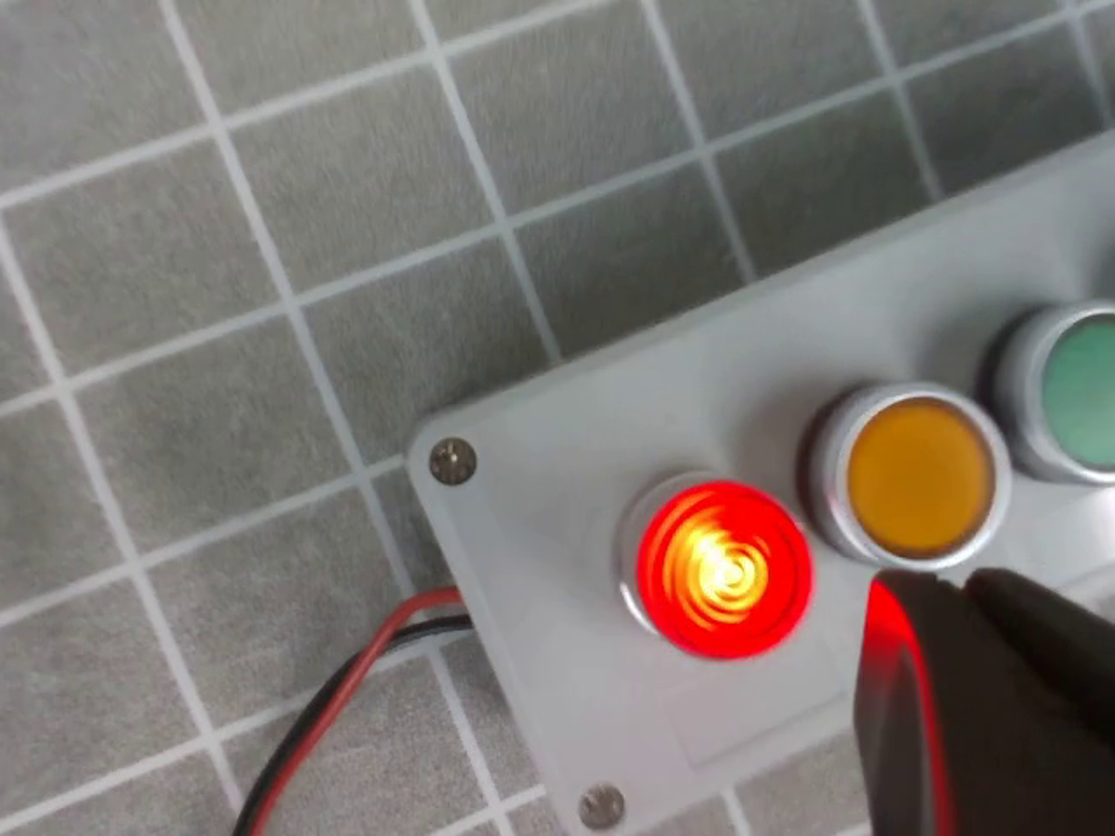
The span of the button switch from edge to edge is 0.026 meters.
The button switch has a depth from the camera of 0.146 meters.
